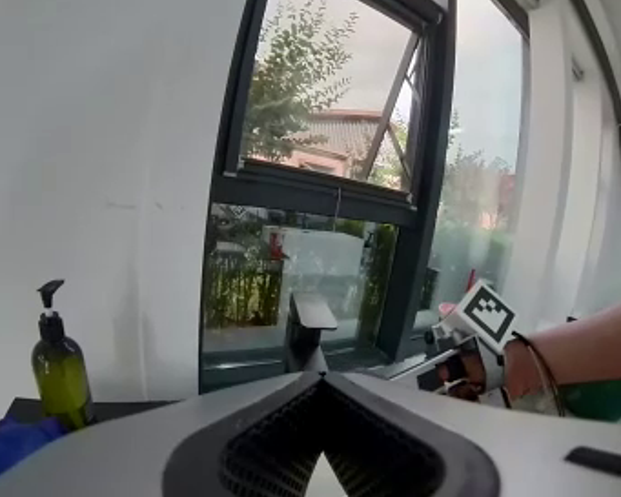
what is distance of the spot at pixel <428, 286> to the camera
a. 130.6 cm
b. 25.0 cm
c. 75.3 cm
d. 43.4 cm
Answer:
a.
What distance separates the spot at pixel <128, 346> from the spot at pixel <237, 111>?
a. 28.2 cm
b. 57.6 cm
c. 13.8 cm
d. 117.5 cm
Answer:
b.
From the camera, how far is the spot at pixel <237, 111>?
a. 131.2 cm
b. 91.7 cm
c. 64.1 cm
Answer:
c.
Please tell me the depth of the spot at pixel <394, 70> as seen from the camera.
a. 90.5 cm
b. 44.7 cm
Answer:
a.
